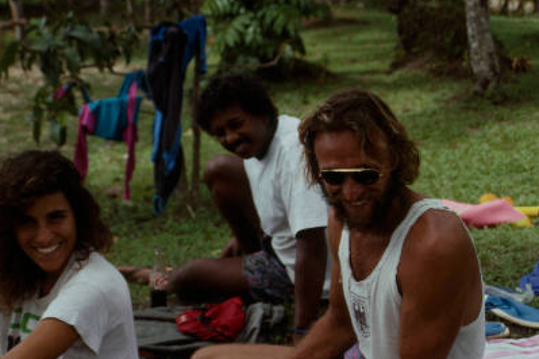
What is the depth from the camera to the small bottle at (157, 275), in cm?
406.6
